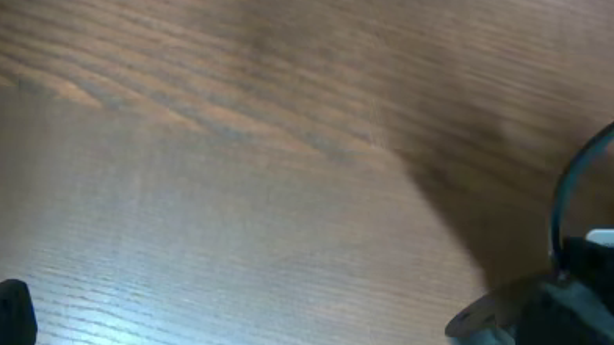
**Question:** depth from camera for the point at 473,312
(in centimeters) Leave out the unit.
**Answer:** 25.8

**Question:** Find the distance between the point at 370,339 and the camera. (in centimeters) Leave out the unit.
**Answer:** 37.1

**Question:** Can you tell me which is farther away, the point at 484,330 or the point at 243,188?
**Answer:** point at 243,188

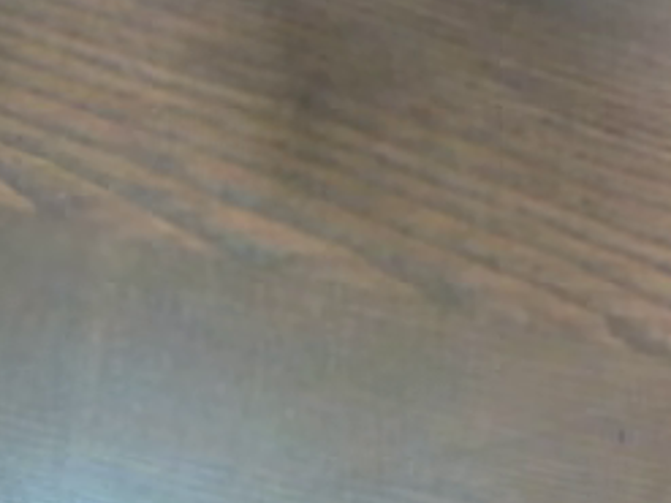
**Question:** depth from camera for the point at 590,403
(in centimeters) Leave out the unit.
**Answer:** 37.0

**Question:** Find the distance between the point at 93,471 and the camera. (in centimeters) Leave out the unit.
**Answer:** 34.5

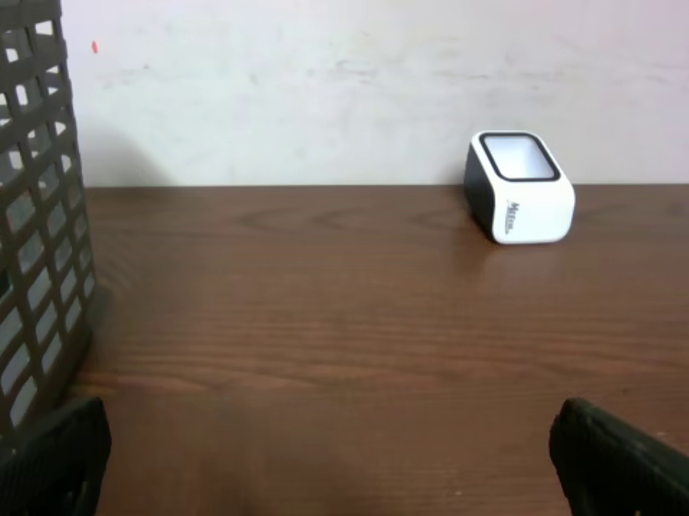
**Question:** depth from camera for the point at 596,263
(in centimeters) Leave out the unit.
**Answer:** 47.9

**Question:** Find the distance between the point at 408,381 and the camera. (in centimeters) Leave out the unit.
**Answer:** 32.9

